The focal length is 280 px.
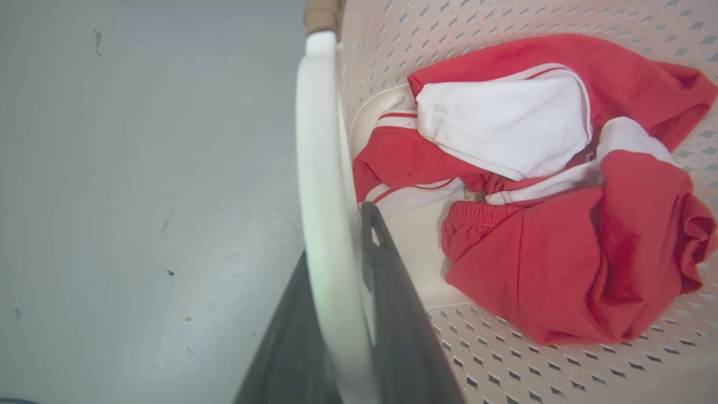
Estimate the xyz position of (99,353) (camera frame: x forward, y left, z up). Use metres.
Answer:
(0.387, 0.388, -0.242)

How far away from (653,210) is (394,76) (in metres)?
0.210

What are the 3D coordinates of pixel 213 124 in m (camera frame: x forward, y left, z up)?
(0.421, 0.223, 0.104)

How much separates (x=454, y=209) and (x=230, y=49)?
41.2cm

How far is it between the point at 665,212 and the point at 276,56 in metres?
0.479

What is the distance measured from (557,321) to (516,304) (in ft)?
0.088

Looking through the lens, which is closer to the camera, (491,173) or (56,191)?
(491,173)

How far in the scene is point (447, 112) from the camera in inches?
8.06

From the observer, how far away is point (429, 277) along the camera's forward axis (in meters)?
0.258

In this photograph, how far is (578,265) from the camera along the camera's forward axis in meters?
0.183

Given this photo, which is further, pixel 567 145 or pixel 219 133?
pixel 219 133

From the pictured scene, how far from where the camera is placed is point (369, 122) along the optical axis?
0.253m

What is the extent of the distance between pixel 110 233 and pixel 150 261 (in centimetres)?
7.6

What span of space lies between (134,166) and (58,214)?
0.453 ft

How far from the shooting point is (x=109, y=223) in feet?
1.319

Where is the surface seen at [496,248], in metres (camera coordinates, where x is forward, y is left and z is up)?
(0.211, -0.106, -0.044)

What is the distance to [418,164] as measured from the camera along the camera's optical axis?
225 millimetres

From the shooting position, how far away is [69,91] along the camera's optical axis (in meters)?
0.398

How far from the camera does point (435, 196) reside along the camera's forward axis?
248mm

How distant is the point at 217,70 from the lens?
42.2cm

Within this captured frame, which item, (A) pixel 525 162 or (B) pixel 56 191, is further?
(B) pixel 56 191
